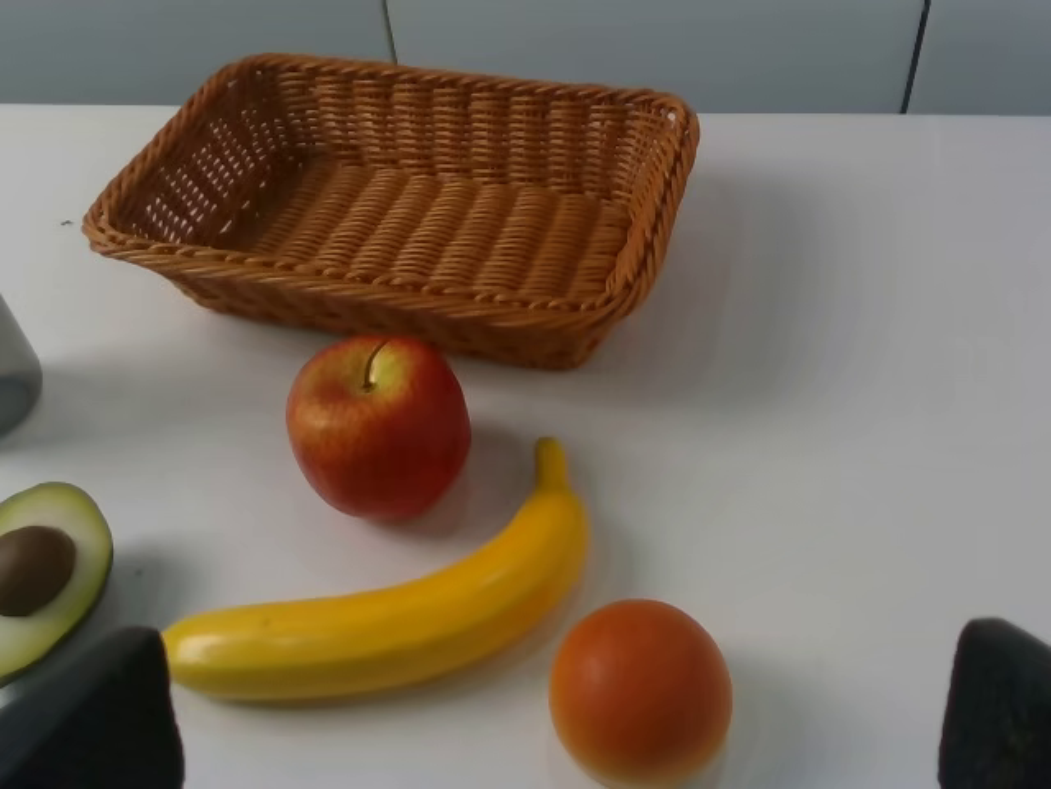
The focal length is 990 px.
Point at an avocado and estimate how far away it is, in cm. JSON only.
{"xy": [56, 541], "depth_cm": 41.0}
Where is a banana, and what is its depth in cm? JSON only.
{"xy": [381, 640], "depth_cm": 37.3}
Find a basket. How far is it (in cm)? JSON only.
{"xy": [477, 214], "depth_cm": 57.4}
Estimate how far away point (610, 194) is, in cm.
57.5
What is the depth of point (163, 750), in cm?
11.4
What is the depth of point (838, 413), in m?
0.47
